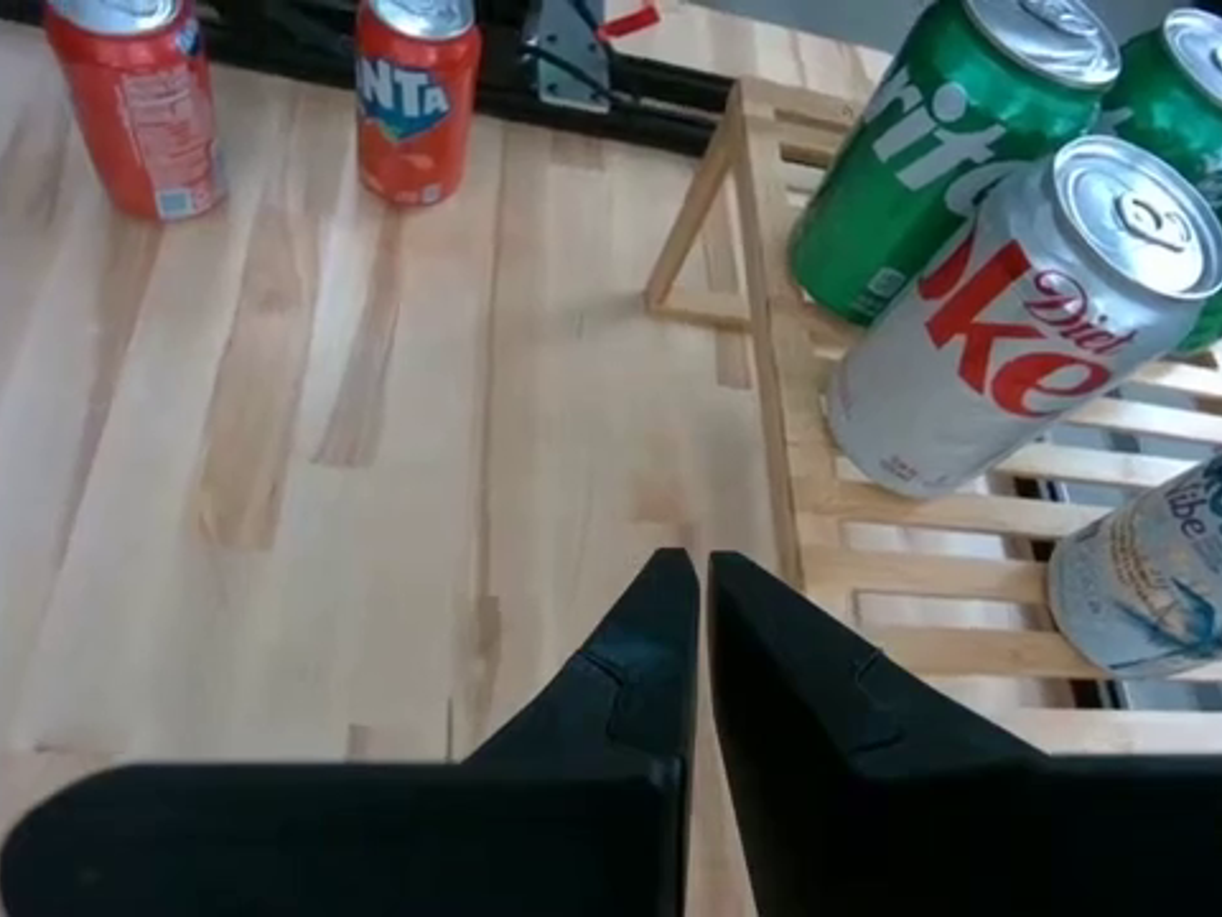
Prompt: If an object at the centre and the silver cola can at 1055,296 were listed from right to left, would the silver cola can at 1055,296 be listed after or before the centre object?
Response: Before

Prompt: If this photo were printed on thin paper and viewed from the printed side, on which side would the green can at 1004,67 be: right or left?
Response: Right

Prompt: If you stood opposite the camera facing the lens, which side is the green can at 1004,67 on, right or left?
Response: Left

